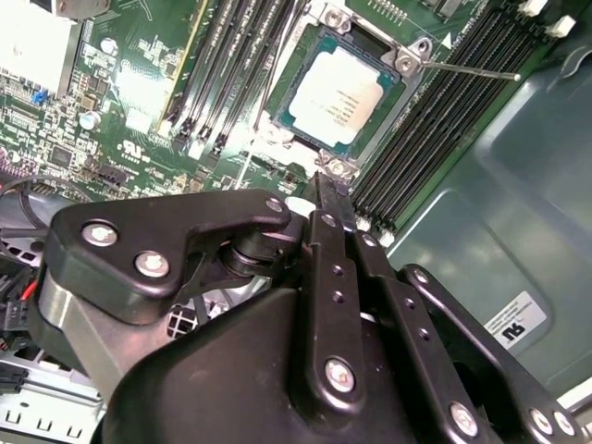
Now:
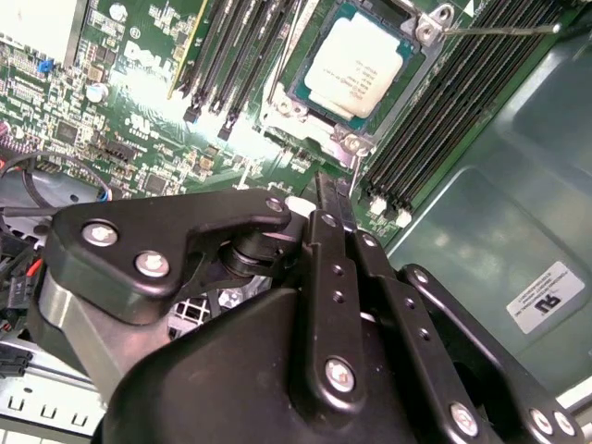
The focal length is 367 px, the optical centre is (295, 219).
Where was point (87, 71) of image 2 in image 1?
[80, 100]
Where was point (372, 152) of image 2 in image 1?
[356, 175]
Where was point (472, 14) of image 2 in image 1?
[449, 46]
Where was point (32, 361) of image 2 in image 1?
[28, 377]
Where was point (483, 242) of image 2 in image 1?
[459, 266]
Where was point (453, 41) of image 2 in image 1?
[432, 72]
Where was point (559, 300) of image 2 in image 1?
[523, 329]
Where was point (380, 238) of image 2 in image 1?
hidden
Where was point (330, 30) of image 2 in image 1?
[313, 62]
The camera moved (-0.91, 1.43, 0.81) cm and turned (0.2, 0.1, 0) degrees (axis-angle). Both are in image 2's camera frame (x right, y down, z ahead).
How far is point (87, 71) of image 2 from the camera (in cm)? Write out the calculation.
In image 1: (80, 100)
Lens distortion: small
Without the rotation = (80, 100) rotated by (-0.2, -0.1, 0) degrees = (79, 101)
Shift in y = 101 - 71 = 30 px
Pixels from centre = 101 - 219 = -118 px
Depth = (focal length * move down - pixels from centre * move ahead) / shift = (367 * 1.43 - (-118) * 0.81) / 30 = (524.81 - (-95.58)) / 30 = 620.39 / 30 = 20.7 cm
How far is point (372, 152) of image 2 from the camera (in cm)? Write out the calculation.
In image 1: (356, 175)
Lens distortion: small
Without the rotation = (356, 175) rotated by (-0.2, -0.1, 0) degrees = (355, 176)
Shift in y = 176 - 152 = 24 px
Pixels from centre = 176 - 219 = -43 px
Depth = (focal length * move down - pixels from centre * move ahead) / shift = (367 * 1.43 - (-43) * 0.81) / 24 = (524.81 - (-34.83)) / 24 = 559.64 / 24 = 23.3 cm
